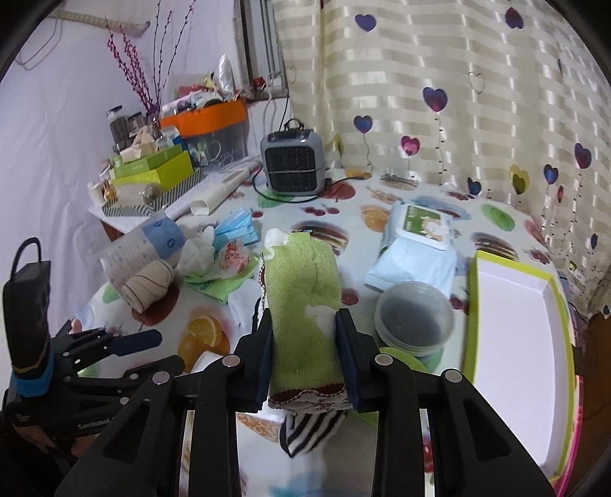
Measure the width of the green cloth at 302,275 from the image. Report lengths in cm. approximately 3.1 centimetres
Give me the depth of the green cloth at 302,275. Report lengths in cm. approximately 12.4 centimetres
